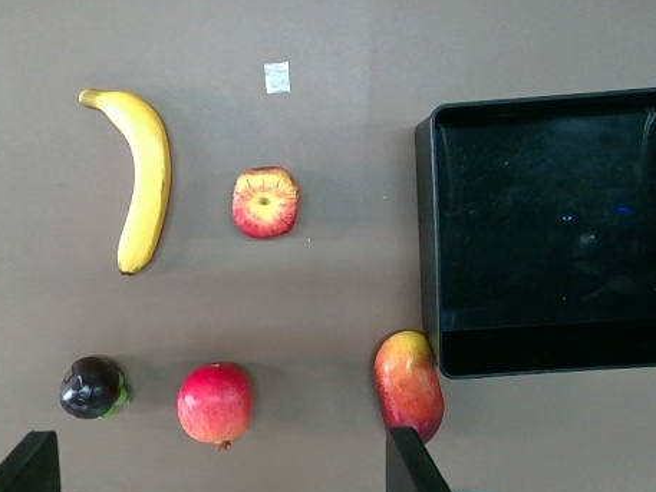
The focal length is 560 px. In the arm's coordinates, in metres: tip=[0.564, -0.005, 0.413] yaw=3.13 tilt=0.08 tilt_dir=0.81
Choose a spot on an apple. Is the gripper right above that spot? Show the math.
Apple: pixel (264, 200)
Where the gripper would land: (271, 240)
Error right in the picture ≈ -0.005 m
Error up in the picture ≈ 0.039 m
Picture right, in the arm's axes = (cos(yaw), sin(yaw)) = (cos(3.13), sin(3.13)) = (-1.000, 0.012)
Picture up, in the arm's axes = (-sin(yaw), cos(yaw)) = (-0.012, -1.000)
Move = error right × picture right + error up × picture up = -0.005 × (-1.000, 0.012) + 0.039 × (-0.012, -1.000) = (0.005, -0.039) m
Target = tip + move = (0.564, -0.005) + (0.005, -0.039) = (0.569, -0.044) m
Length of the move = √(0.005² + (-0.039)²) = 0.039 m
Lined up (within 0.02 m)? 0.039 ≥ 0.02, so no
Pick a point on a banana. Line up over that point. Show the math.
Banana: pixel (128, 111)
Where the gripper would land: (271, 240)
Error right in the picture ≈ -0.138 m
Error up in the picture ≈ 0.125 m
Picture right, in the arm's axes = (cos(yaw), sin(yaw)) = (cos(3.13), sin(3.13)) = (-1.000, 0.012)
Picture up, in the arm's axes = (-sin(yaw), cos(yaw)) = (-0.012, -1.000)
Move = error right × picture right + error up × picture up = -0.138 × (-1.000, 0.012) + 0.125 × (-0.012, -1.000) = (0.137, -0.127) m
Target = tip + move = (0.564, -0.005) + (0.137, -0.127) = (0.701, -0.132) m
Length of the move = √(0.137² + (-0.127)²) = 0.187 m
Already lined up (within 0.02 m)? 0.187 ≥ 0.02, so no
